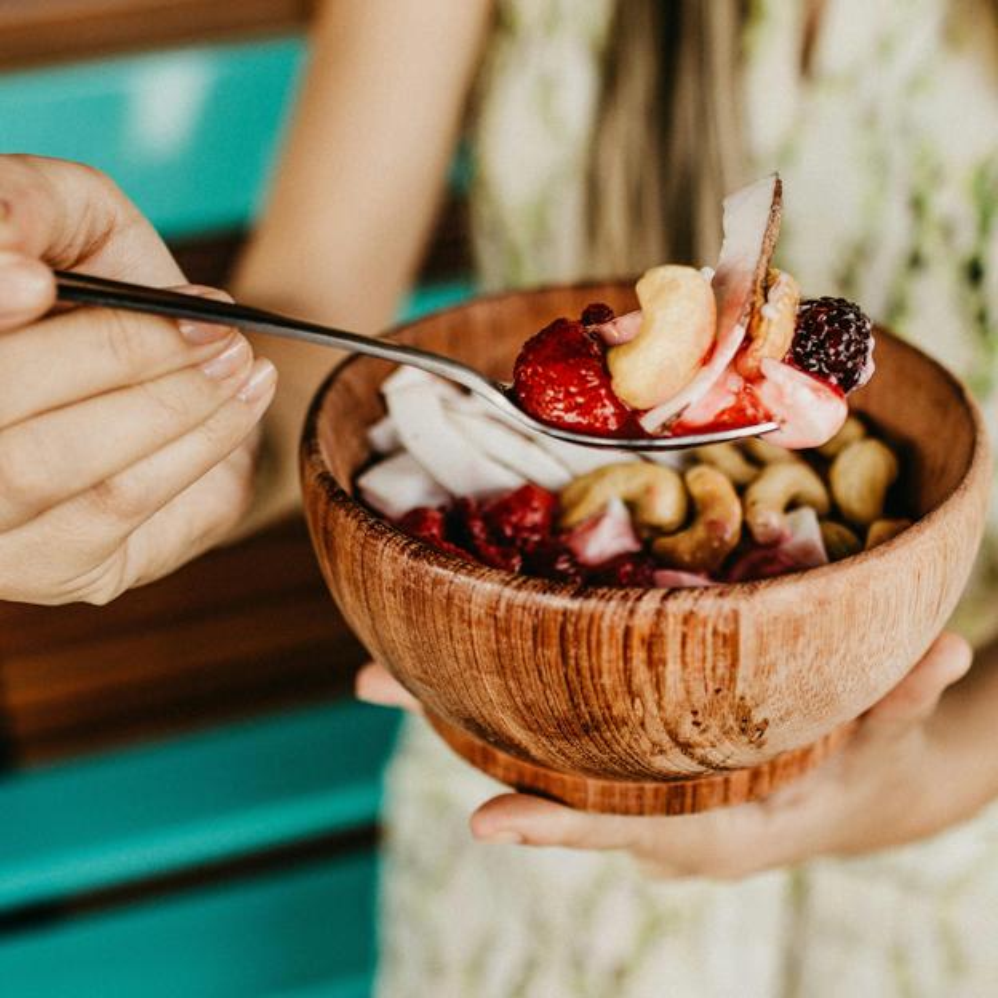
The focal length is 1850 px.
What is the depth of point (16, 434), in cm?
34.1
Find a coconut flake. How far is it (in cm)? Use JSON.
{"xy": [733, 288], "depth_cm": 37.0}
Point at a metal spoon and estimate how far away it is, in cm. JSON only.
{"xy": [357, 341], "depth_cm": 36.4}
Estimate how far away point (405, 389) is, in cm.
43.0
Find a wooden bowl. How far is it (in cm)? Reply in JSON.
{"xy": [643, 645], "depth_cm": 34.1}
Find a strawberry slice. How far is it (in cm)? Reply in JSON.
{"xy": [568, 381], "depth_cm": 37.8}
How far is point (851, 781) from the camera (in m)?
0.45
